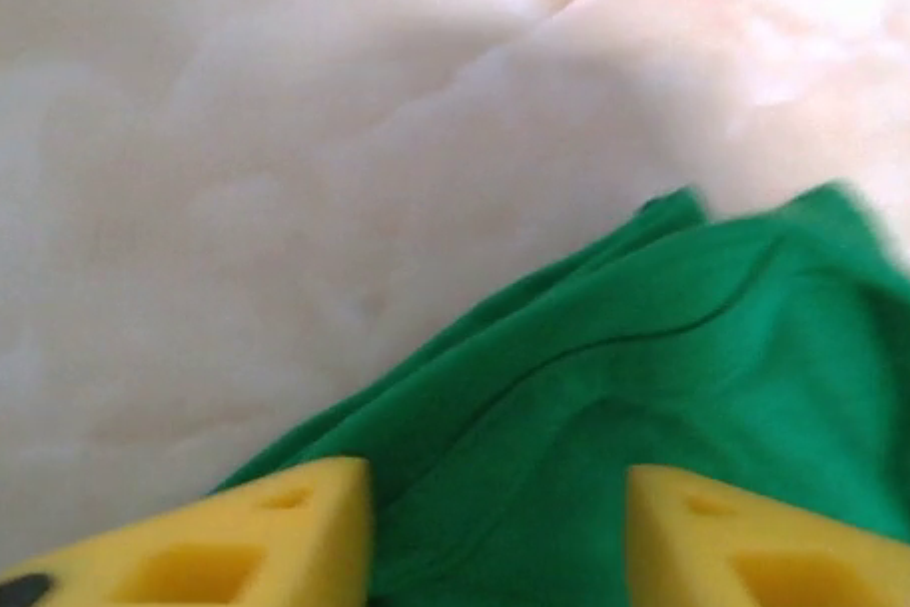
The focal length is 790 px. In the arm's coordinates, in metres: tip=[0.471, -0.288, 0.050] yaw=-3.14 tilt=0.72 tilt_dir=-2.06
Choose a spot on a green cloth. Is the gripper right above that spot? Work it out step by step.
Green cloth: pixel (485, 522)
Going straight down, the gripper lands at: (474, 489)
Error right in the image: about 0.002 m
Error up in the image: about -0.005 m
Image right, in the arm's axes = (cos(yaw), sin(yaw)) = (cos(-3.14), sin(-3.14)) = (-1.000, -0.002)
Image up, in the arm's axes = (-sin(yaw), cos(yaw)) = (0.002, -1.000)
Move = error right * image right + error up * image up = 0.002 * (-1.000, -0.002) + (-0.005) * (0.002, -1.000) = (-0.002, 0.005) m
Goal = tip + move = (0.471, -0.288) + (-0.002, 0.005) = (0.469, -0.283) m
Length of the move = sqrt((-0.002)^2 + 0.005^2) = 0.005 m
Lined up (within 0.02 m)? 0.005 < 0.02, so yes
